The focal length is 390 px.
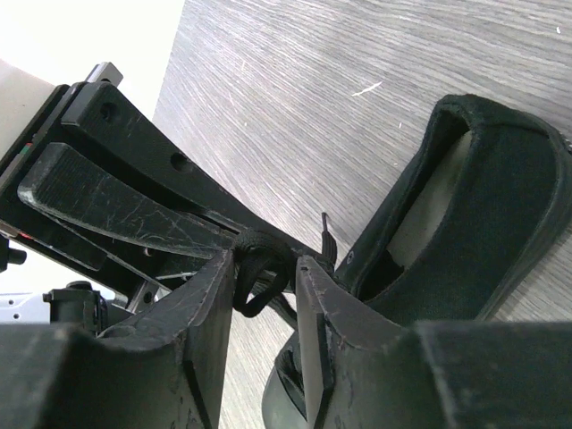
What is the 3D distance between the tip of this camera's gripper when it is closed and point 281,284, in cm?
1.4

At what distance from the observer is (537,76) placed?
0.19 meters

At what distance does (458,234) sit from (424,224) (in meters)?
0.02

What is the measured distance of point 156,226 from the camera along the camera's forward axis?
0.479ft

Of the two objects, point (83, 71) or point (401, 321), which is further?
point (83, 71)

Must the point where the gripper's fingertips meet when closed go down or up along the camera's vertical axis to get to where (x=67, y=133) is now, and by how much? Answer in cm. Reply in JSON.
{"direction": "up", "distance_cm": 4.7}

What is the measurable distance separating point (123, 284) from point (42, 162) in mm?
81

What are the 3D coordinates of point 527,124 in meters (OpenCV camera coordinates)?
(0.088, -0.033, 0.143)

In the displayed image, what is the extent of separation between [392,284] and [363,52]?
0.18 metres

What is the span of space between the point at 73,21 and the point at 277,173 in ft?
1.54

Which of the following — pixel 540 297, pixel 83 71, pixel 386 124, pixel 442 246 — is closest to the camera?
pixel 442 246

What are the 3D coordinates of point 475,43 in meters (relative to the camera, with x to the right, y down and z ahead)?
(0.102, -0.092, 0.211)

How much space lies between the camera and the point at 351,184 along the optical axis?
275 mm

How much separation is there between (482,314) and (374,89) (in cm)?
16.0

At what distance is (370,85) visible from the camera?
26.8 centimetres

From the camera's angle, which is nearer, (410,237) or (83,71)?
(410,237)

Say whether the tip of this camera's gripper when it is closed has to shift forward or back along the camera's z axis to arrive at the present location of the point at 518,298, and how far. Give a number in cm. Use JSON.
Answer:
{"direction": "forward", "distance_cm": 3.6}

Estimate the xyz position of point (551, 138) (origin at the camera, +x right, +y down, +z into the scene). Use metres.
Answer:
(0.102, -0.029, 0.151)

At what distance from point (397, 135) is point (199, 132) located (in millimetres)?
303

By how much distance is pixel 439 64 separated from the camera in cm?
22.7

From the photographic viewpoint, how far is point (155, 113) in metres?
0.63

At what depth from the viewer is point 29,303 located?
1.473 ft

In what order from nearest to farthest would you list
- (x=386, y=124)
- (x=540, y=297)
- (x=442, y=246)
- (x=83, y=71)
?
(x=442, y=246), (x=540, y=297), (x=386, y=124), (x=83, y=71)

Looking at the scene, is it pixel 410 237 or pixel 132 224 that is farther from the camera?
pixel 410 237

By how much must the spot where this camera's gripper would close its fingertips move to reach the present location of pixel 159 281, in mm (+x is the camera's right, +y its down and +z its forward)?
(-51, 14, 30)

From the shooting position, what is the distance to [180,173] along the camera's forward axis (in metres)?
0.15

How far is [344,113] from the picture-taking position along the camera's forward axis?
285 mm
